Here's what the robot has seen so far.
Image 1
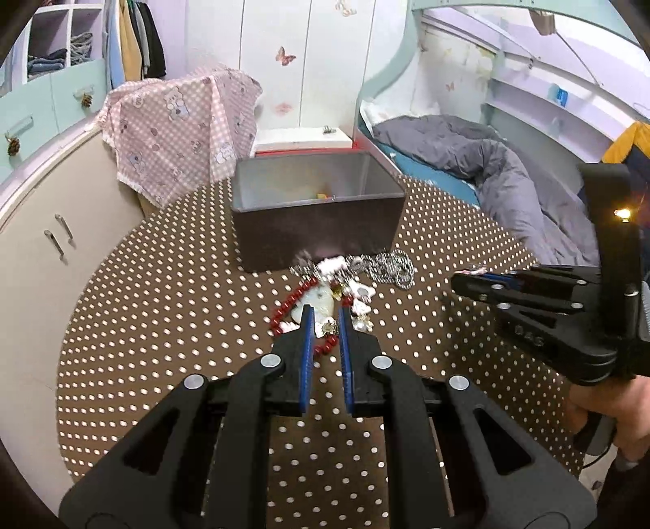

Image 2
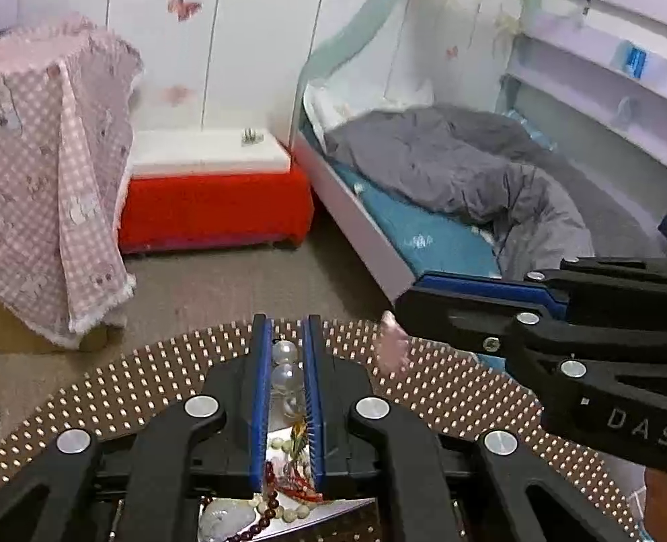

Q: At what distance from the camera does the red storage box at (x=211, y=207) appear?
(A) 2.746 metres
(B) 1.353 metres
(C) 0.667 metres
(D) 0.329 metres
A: B
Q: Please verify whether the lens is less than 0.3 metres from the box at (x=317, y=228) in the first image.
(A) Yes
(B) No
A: A
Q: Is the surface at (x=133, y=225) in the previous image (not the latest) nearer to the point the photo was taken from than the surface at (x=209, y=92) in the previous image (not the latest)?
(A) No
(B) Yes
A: A
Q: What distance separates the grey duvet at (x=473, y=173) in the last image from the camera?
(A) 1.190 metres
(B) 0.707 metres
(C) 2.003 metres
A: A
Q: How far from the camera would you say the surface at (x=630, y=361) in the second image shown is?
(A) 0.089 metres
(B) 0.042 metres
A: A
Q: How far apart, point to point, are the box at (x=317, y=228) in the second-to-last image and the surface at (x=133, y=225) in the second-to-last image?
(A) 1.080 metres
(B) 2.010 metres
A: A
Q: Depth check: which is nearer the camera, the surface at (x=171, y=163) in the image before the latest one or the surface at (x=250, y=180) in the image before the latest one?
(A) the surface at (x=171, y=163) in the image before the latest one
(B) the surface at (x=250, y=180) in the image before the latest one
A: B
